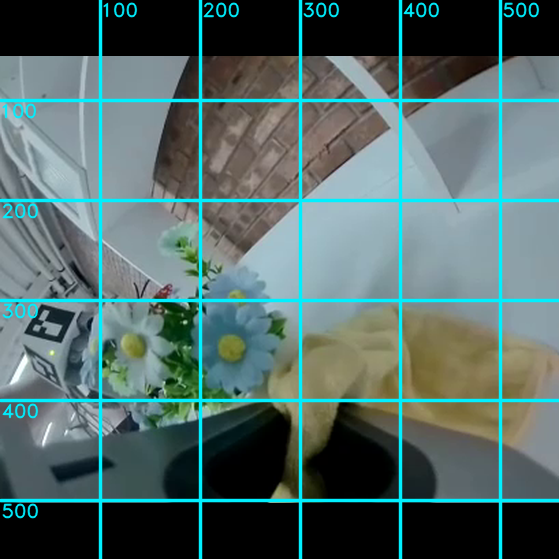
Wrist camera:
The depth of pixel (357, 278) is 24.7cm.
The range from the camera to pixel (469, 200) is 15.6cm.
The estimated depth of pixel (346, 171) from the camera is 39.9cm.
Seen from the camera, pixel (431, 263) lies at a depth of 16.5cm.
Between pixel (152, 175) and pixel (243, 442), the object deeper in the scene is pixel (152, 175).
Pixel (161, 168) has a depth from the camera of 68.2cm.
